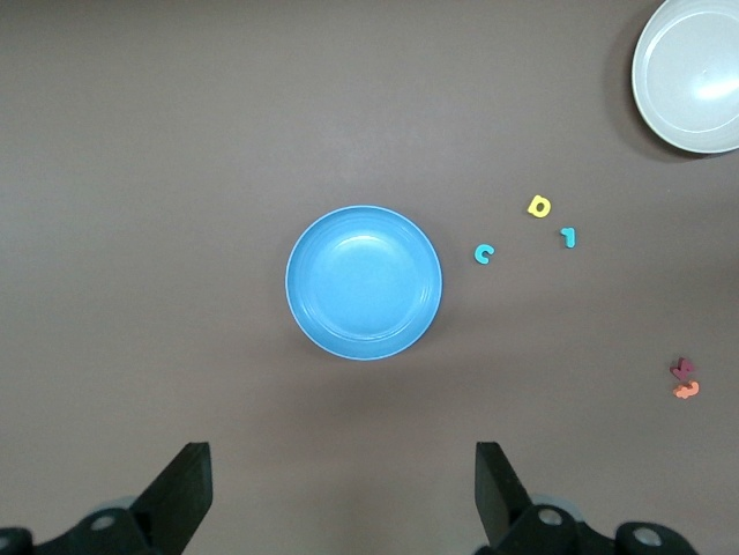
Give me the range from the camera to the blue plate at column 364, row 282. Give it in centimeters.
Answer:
58 centimeters
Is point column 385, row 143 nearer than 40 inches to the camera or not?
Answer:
yes
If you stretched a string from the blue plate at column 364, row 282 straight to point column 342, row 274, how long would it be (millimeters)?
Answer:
30 millimeters
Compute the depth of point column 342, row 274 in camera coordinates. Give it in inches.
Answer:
23 inches
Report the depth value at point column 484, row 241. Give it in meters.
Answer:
0.58 meters
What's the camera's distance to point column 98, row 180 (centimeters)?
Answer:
58 centimeters
